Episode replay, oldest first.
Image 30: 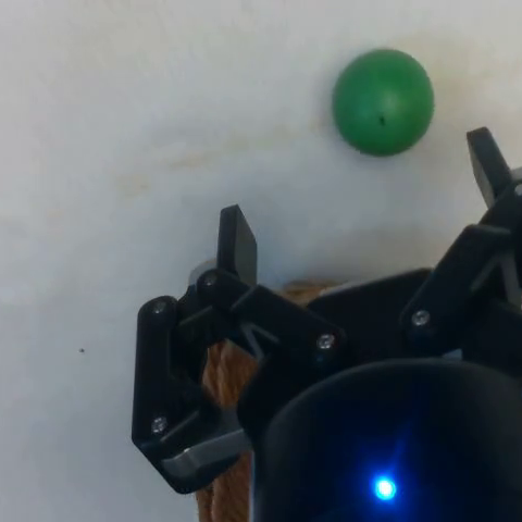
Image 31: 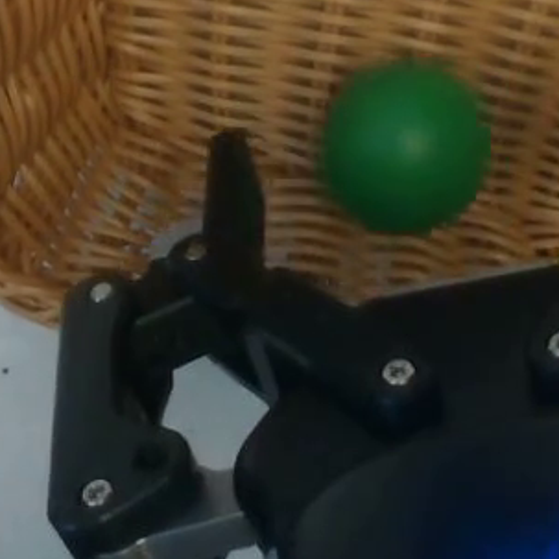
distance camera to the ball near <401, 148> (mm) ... 279
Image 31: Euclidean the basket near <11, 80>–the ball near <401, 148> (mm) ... 96
